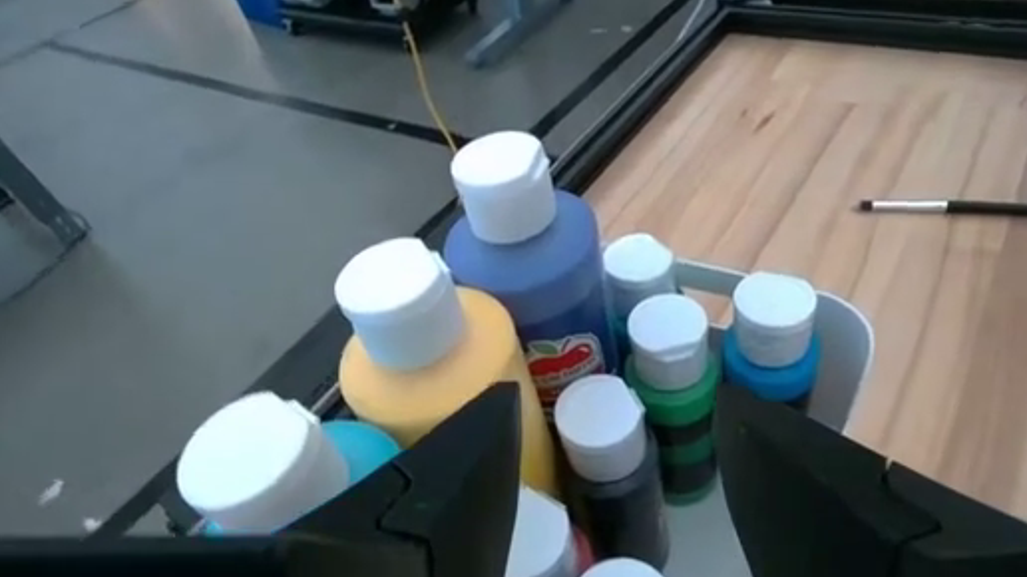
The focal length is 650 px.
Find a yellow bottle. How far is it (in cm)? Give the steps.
Location: (430, 349)
Edges: (403, 442), (506, 311)
Size in the image = sqrt((506 - 403)**2 + (442 - 311)**2) = 167 px
Physical size ~ 4.4 cm
Distance = focal length * physical size / size in the image = 650 * 4.4 / 167 = 17.1 cm
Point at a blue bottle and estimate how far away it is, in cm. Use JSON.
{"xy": [524, 239], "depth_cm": 19.1}
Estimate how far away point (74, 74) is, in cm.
323.2
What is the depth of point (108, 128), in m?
2.715
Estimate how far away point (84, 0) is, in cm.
405.2
